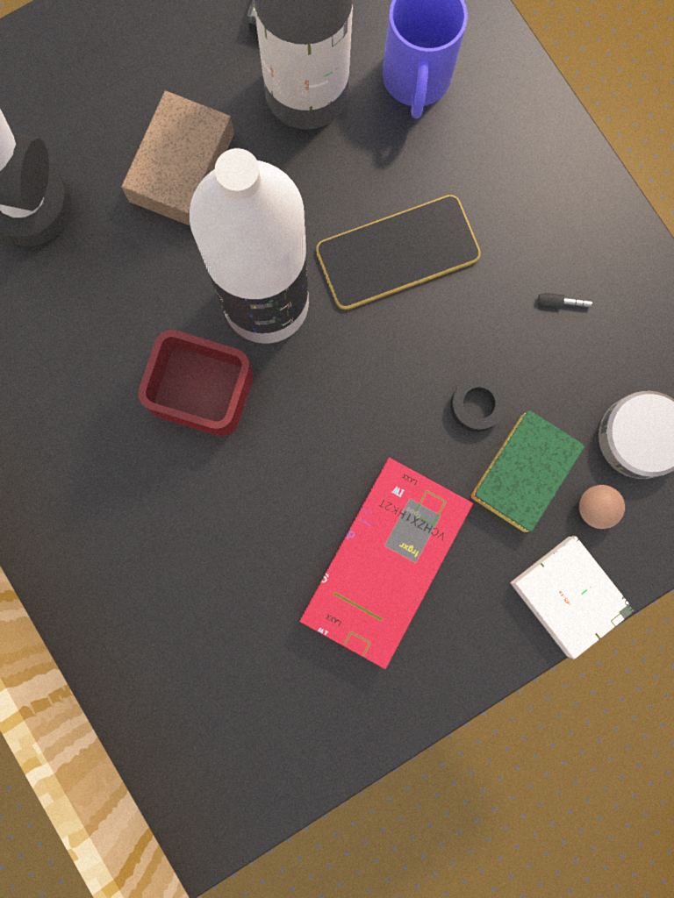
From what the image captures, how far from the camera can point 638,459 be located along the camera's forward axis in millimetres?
861

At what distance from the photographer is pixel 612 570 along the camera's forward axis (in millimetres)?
882

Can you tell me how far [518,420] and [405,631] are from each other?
24.3cm

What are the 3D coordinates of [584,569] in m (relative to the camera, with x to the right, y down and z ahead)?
(0.239, 0.116, 0.855)

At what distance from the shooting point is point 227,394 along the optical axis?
2.935ft

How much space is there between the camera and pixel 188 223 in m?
0.912

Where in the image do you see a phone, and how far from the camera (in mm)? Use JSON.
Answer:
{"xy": [397, 252], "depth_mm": 910}

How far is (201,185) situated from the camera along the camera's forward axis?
0.671 meters

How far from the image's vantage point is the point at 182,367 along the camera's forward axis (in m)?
0.897

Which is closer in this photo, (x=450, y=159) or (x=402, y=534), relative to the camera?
(x=402, y=534)

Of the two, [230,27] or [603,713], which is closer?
[230,27]

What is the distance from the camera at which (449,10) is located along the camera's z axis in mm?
872

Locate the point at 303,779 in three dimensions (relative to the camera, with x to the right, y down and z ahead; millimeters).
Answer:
(-33, 318, 853)

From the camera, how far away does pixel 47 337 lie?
2.959ft

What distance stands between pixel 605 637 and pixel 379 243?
113.2 cm

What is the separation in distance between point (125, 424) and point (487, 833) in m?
1.220

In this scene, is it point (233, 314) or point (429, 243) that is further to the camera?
point (429, 243)

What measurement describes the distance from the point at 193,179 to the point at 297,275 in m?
0.212
